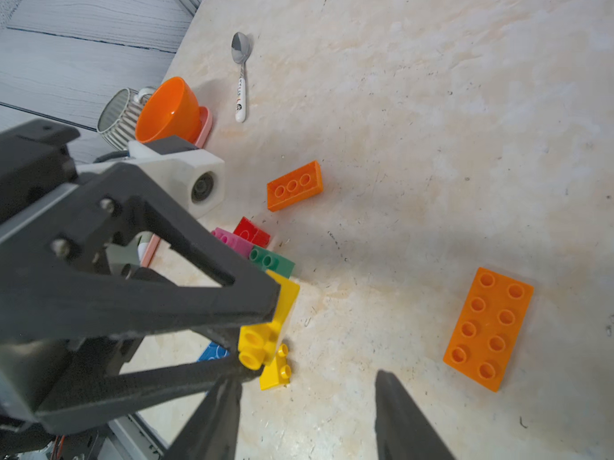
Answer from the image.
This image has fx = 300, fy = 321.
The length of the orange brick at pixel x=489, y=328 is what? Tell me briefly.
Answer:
Around 6.2 centimetres long.
